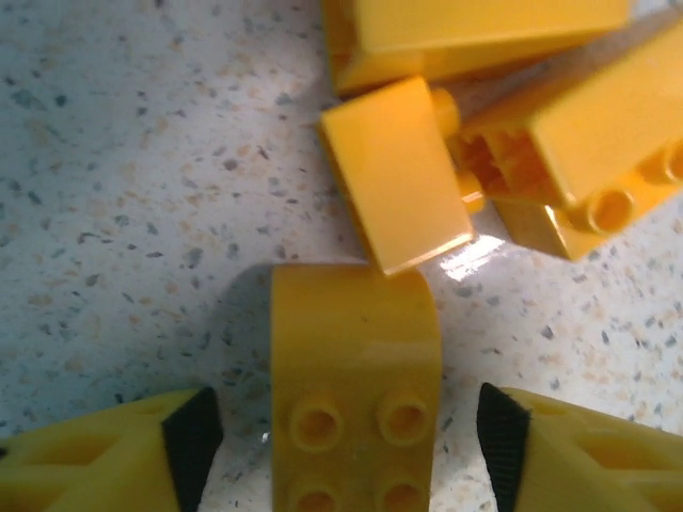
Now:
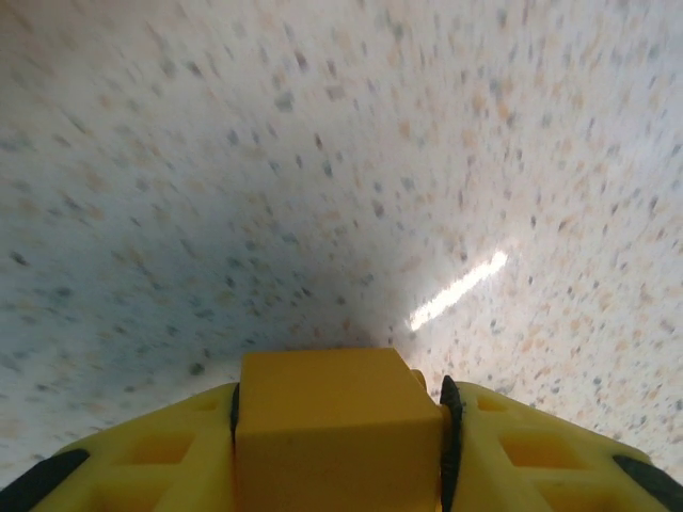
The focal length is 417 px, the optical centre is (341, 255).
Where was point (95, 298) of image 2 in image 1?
out of view
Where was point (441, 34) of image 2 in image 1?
out of view
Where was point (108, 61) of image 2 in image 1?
out of view
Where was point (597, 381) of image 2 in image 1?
out of view
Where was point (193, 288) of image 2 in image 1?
out of view
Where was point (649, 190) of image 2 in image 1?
out of view
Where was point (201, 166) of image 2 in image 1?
out of view
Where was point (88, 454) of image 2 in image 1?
on the gripper
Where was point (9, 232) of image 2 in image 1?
out of view
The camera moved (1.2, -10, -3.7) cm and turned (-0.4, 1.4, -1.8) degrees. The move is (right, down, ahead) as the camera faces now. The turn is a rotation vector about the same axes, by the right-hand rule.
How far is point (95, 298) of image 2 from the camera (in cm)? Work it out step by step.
In image 1: out of view, so can't triangulate
Estimated depth ≈ 10.0 cm
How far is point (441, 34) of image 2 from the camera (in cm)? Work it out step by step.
In image 1: out of view, so can't triangulate
Estimated depth ≈ 10.0 cm
